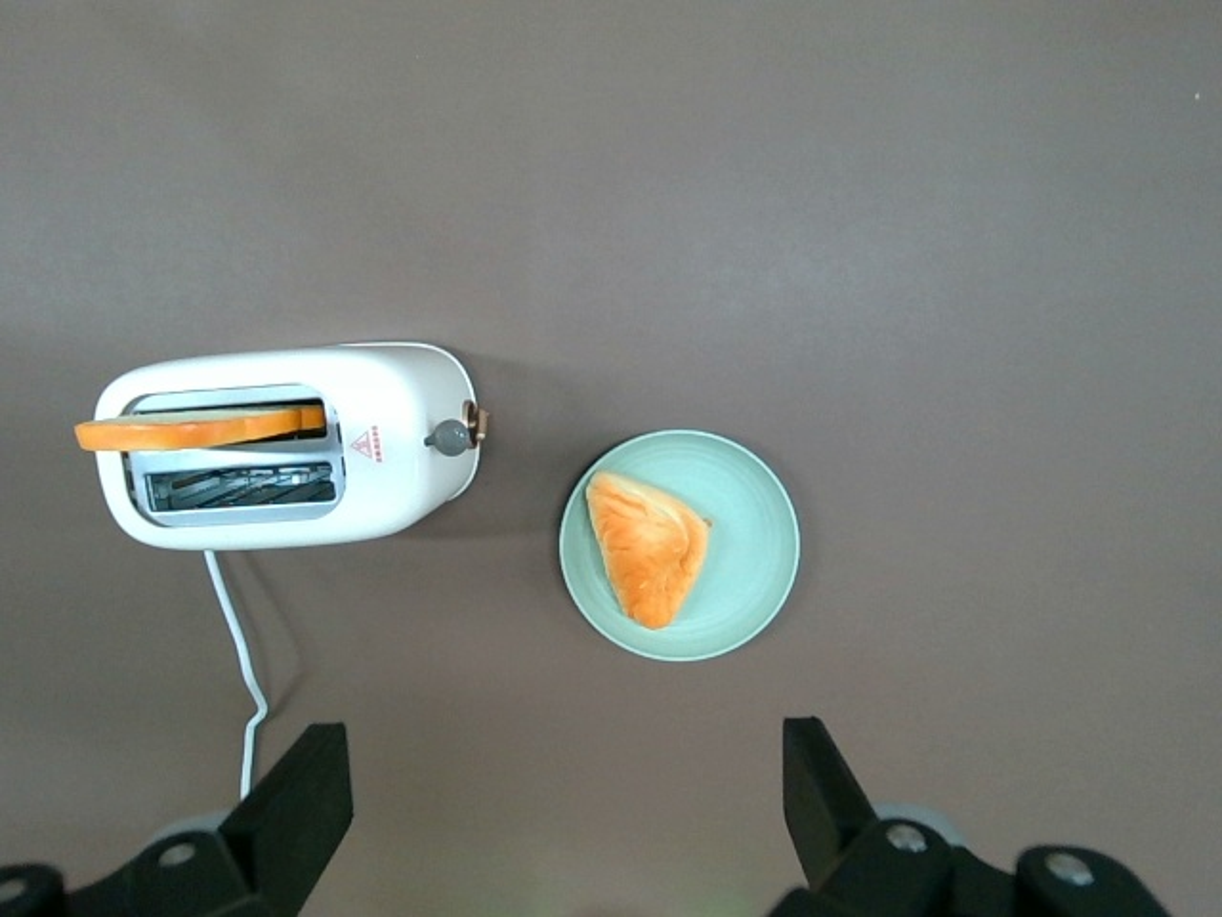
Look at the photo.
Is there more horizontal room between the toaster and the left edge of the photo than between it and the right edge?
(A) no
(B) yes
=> A
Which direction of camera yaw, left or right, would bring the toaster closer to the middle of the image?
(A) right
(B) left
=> B
